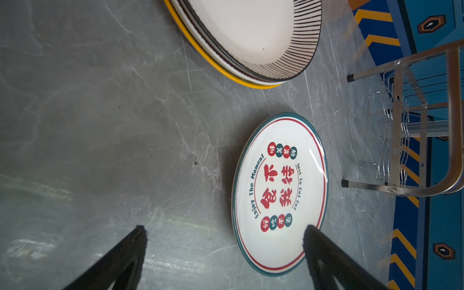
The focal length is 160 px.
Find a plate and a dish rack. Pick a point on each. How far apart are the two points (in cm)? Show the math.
Plate: pixel (281, 179), depth ≈ 23.0 cm
Dish rack: pixel (398, 129), depth ≈ 30.0 cm
Gap across the image ≈ 25.3 cm
Depth gap = 30.0 − 23.0 = 7.0 cm
Straight-line distance = √(gap across the image² + depth gap²) = √(25.3² + 7.0²) = 26.3 cm
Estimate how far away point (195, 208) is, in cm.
16.8
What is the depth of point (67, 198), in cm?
11.6
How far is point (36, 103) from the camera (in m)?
0.108
